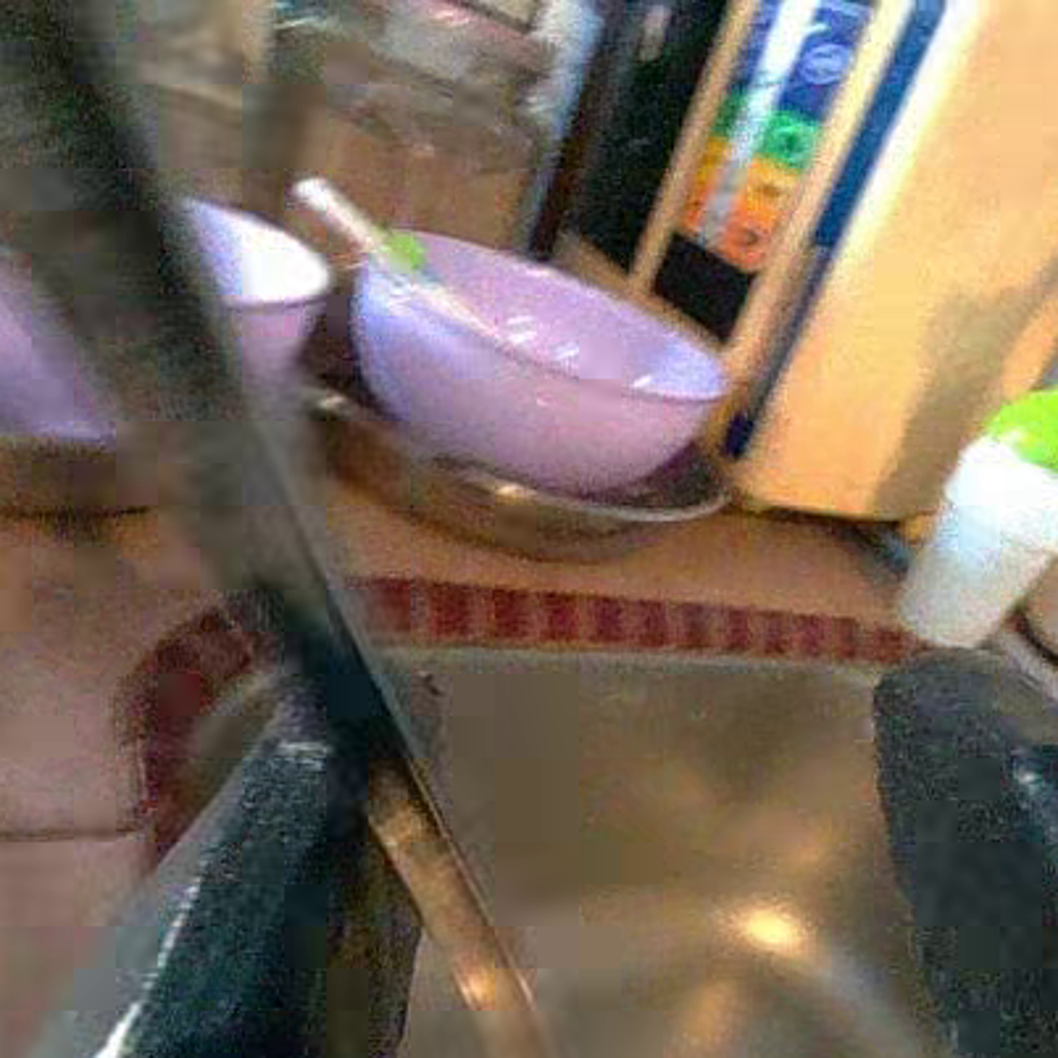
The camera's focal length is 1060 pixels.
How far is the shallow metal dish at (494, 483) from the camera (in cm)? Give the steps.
True size ≈ 12.5 cm
Endpoints: (332, 459), (702, 515)
Size in pixels = √((702 − 332)² + (515 − 459)²) = 374 px
Depth = focal length × true size / size in pixels = 1060 × 12.5 / 374 = 35.4 cm
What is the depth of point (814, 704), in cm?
40.9
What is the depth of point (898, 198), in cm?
37.8
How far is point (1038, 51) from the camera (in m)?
0.37
